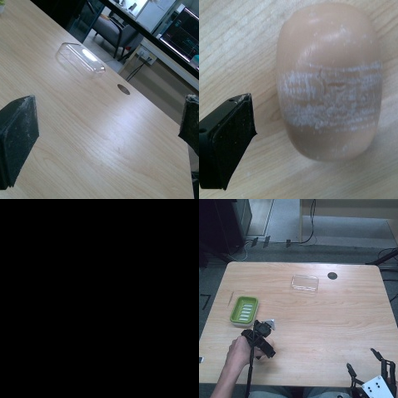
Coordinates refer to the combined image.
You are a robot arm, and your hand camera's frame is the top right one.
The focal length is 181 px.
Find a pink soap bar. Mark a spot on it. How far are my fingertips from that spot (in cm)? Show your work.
Where the fingertips would meet: pixel (329, 102), depth ≈ 11.2 cm
Pink soap bar: pixel (328, 78), depth ≈ 9.0 cm
Ahead = object depth - fingertip depth = 9.0 - 11.2 = -2.2 cm
Right of the fingertips ≈ -0.2 cm
Down from the fingertips ≈ -1.3 cm
Straight-line distance = sqrt(ahead^2 + right^2 + down^2) = sqrt((-2.2)^2 + (-0.2)^2 + (-1.3)^2) = 2.6 cm
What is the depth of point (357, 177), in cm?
13.8
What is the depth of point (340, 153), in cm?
10.5
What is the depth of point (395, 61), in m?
0.11
